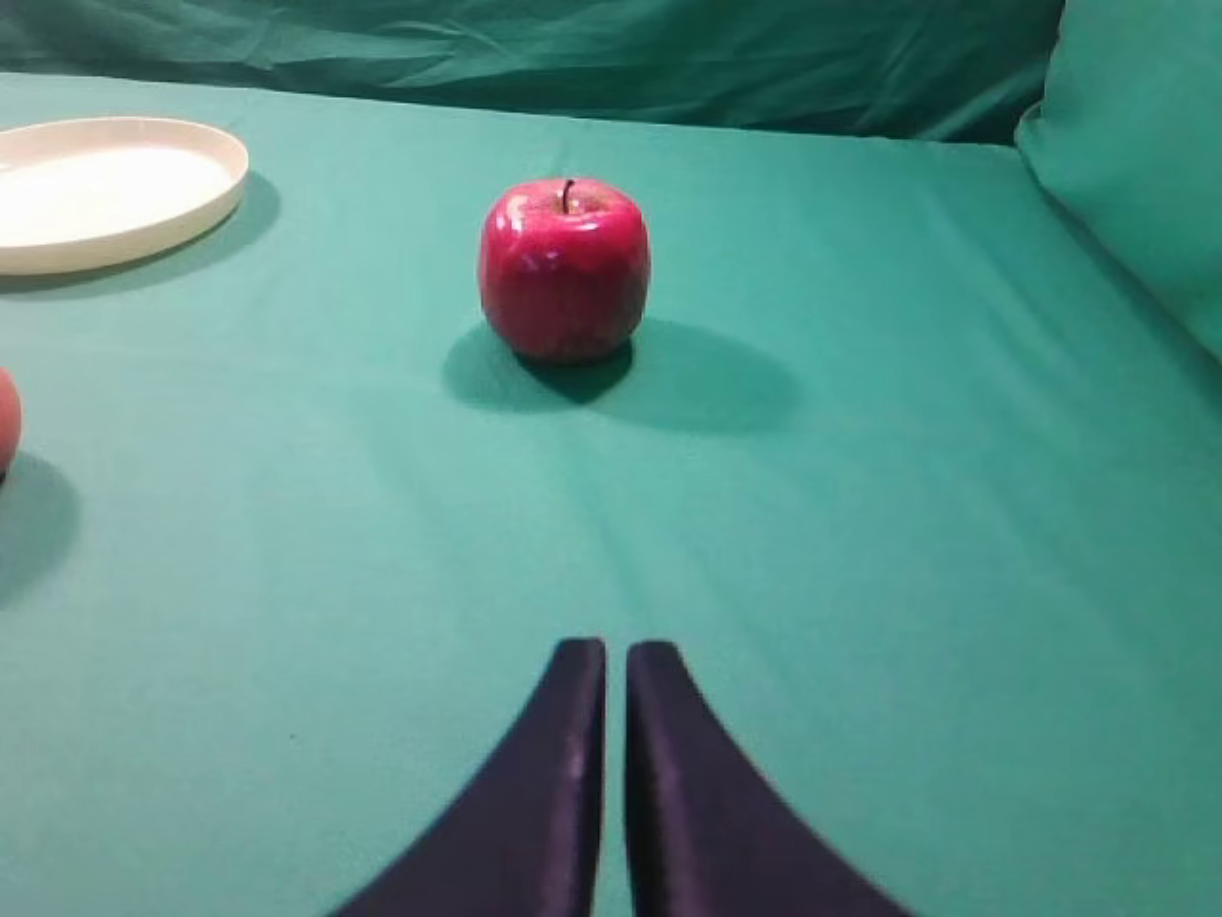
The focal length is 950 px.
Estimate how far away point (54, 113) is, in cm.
65.8
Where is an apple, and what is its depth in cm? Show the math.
Pixel: (566, 239)
Endpoints: (564, 180), (564, 362)
Apparent span = 362 - 180 = 182 px
Physical span ≈ 7.6 cm
Distance from the camera = focal length × physical span / apparent span = 950 × 7.6 / 182 = 39.7 cm
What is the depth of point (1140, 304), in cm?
48.5
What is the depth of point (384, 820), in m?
0.249
